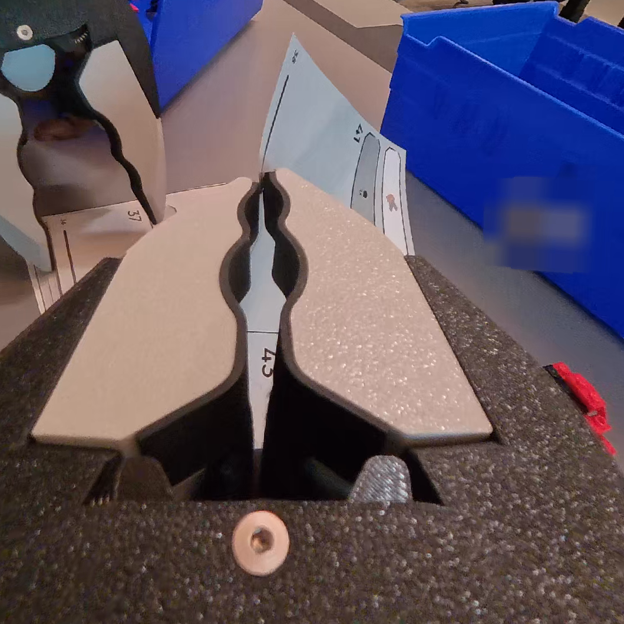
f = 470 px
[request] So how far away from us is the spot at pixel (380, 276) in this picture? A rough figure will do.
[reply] 9 centimeters
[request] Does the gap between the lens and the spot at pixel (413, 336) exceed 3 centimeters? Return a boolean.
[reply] true
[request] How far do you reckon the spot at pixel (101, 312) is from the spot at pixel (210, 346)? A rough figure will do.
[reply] 2 centimeters
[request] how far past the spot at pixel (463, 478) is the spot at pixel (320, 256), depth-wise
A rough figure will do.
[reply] 3 centimeters
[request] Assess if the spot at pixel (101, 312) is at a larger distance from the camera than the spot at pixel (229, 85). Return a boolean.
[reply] false
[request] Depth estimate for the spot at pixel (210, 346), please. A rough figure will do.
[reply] 8 centimeters
